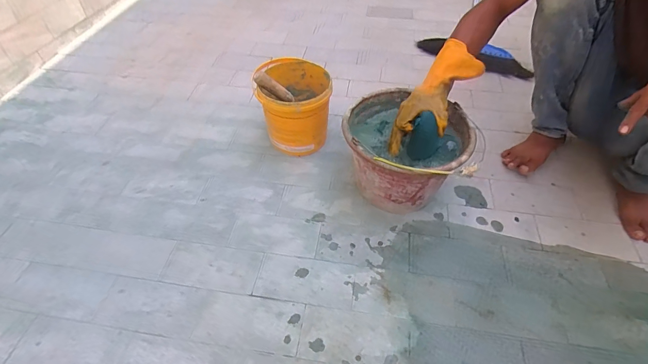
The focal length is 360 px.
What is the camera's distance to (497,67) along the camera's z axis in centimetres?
131.8

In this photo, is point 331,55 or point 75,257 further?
point 331,55

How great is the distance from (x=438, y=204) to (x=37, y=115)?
4.212 ft

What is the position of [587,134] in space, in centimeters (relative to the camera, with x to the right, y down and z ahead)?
(68.0, -12.2, 93.6)

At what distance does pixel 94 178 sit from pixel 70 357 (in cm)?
46.9

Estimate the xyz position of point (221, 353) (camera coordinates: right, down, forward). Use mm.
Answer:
(-189, 316, 667)

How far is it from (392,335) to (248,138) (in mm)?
665

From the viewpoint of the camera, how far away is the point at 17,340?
2.263ft

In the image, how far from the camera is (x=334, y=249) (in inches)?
31.93

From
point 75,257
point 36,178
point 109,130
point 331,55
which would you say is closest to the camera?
point 75,257

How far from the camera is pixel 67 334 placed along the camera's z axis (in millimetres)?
697

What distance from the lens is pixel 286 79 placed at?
1.013 meters

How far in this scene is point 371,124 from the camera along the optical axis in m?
0.904

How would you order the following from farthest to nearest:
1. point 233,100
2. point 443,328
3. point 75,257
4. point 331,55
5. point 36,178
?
point 331,55 > point 233,100 > point 36,178 > point 75,257 > point 443,328

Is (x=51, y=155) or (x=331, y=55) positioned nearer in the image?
(x=51, y=155)

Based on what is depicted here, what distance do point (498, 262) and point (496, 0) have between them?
23.14 inches

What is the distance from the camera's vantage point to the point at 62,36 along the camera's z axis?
57.37 inches

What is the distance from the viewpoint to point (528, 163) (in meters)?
0.960

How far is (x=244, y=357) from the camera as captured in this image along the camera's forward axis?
2.169 ft

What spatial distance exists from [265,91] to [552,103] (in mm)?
718

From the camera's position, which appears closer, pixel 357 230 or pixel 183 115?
pixel 357 230

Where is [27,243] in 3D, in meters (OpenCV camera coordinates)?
(-0.683, 0.141, 0.834)

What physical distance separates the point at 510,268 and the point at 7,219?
117.8cm
